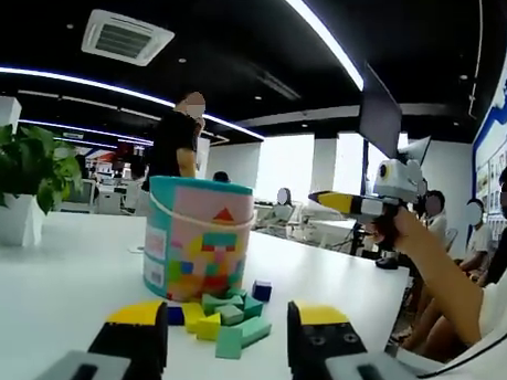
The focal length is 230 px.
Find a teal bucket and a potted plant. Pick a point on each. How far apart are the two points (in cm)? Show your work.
Teal bucket: pixel (200, 220), depth ≈ 34.7 cm
Potted plant: pixel (28, 177), depth ≈ 37.5 cm
Difference across the image ≈ 39.9 cm
Depth difference = 37.5 − 34.7 = 2.8 cm
Total distance = √(difference across the image² + depth difference²) = √(39.9² + 2.8²) = 40.0 cm
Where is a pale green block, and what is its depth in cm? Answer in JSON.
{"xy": [232, 315], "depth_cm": 28.3}
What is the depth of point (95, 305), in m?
0.285
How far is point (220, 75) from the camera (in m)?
3.435
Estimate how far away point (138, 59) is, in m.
2.395
